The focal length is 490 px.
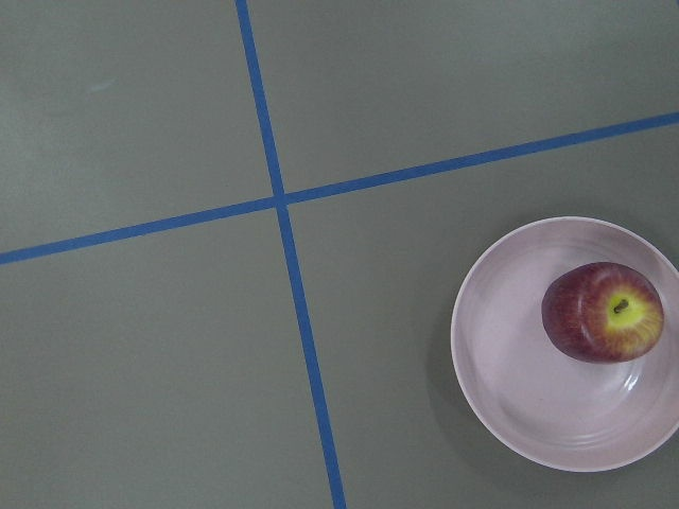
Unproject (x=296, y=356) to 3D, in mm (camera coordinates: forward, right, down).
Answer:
(421, -37, 86)

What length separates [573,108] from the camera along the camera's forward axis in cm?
45.1

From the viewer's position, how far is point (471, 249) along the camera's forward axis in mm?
432

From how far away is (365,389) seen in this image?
0.416 meters

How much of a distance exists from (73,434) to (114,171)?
0.757ft

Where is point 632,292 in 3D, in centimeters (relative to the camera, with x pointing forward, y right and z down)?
(35.6, 21.2, 2.6)

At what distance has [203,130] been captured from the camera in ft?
1.484

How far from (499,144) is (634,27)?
7.03 inches

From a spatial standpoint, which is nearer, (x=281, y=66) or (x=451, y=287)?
(x=451, y=287)

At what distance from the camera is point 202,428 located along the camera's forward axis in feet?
1.355

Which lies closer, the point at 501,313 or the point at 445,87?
the point at 501,313

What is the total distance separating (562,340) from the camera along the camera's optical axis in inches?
14.25

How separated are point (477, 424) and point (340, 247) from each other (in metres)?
0.189

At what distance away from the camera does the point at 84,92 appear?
1.507 ft

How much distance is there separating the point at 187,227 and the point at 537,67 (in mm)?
354

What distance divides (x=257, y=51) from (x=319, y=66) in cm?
6.1

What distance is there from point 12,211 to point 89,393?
7.08 inches

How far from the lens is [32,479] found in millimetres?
408

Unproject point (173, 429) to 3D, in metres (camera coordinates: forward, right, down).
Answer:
(0.413, -0.139, 0.146)

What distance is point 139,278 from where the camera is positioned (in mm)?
433

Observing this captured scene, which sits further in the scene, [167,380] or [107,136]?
[107,136]
